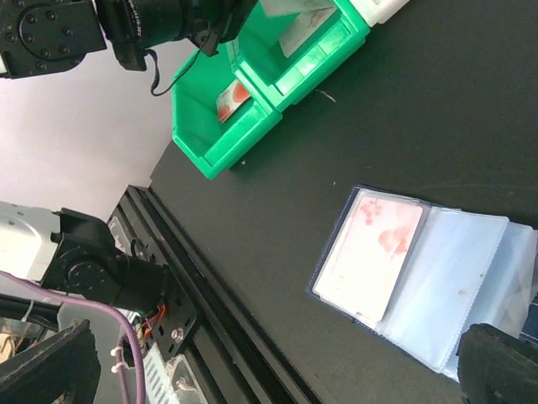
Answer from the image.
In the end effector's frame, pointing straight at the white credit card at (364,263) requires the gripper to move down.
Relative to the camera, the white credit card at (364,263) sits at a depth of 28.8 centimeters.
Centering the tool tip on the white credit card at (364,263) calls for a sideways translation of 6.7 centimeters right.
